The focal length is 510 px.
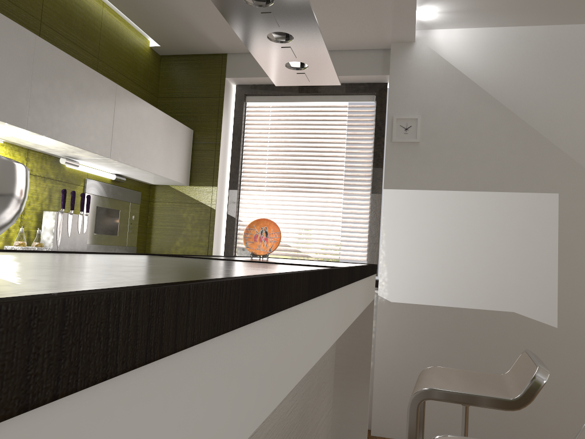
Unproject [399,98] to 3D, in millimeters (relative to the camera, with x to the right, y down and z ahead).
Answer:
(733, -831, 3484)

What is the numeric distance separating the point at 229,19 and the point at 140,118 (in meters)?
1.51

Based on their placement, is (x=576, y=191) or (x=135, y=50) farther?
(x=135, y=50)

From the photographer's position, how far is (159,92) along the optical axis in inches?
158

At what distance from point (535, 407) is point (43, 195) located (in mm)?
3190

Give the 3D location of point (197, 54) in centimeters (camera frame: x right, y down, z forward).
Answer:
(-74, -129, 397)

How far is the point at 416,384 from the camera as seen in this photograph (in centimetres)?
187

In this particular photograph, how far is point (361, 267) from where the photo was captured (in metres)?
1.93

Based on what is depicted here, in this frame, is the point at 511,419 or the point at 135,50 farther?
the point at 135,50

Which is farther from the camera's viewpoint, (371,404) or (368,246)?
(368,246)

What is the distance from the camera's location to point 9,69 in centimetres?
212

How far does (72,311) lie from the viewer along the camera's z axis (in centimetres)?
27

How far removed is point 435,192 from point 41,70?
2.41m

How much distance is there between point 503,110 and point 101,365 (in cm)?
347

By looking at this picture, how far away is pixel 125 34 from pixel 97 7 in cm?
33

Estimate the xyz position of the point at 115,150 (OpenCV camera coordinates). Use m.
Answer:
(-1.01, -0.40, 2.90)

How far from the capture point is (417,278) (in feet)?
11.0

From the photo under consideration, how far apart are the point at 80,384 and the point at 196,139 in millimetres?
3755

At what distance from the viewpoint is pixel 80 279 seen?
1.44 ft

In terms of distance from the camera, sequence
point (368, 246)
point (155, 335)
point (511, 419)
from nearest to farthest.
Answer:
1. point (155, 335)
2. point (511, 419)
3. point (368, 246)

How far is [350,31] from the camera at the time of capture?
3.38m

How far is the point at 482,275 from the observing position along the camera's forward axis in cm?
327

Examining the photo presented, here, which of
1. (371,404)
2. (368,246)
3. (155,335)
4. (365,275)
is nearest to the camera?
(155,335)
